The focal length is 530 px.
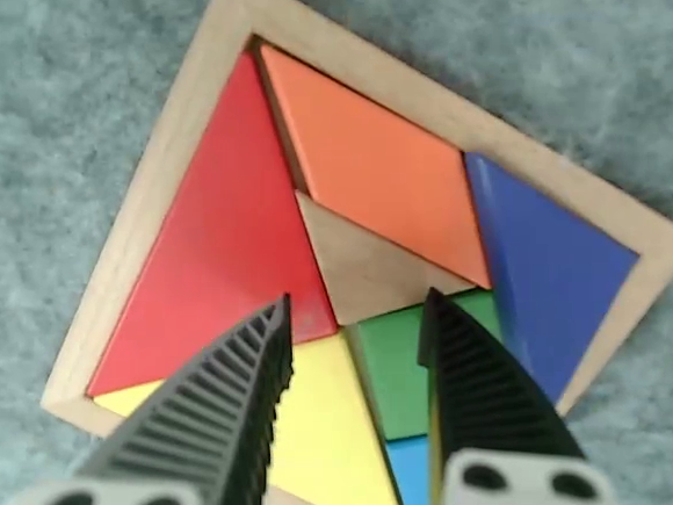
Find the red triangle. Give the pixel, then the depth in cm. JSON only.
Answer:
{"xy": [217, 245], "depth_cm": 11.4}

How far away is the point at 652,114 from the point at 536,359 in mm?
56

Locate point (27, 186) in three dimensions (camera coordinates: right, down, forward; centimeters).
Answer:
(-6.8, -1.5, 11.7)

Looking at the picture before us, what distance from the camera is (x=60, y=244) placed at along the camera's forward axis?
0.122 meters

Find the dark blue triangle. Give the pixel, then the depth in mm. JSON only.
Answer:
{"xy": [548, 268], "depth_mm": 110}

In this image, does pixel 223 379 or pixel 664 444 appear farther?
pixel 664 444

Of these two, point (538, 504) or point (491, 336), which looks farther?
point (491, 336)

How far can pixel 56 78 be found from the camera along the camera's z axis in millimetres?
108

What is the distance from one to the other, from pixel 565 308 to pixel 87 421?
0.115 meters

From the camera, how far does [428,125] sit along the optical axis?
0.338 ft

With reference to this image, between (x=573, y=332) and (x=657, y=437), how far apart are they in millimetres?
48

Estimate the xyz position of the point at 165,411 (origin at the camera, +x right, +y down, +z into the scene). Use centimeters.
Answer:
(-2.8, 2.6, 8.9)

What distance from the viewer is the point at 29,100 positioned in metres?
0.110

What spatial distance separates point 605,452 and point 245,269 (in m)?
0.104

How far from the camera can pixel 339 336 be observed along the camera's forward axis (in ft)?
0.396

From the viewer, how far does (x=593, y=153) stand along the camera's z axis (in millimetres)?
108

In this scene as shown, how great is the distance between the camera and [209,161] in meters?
0.107

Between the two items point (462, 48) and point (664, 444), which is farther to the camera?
point (664, 444)

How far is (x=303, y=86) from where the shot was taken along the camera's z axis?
10.1cm
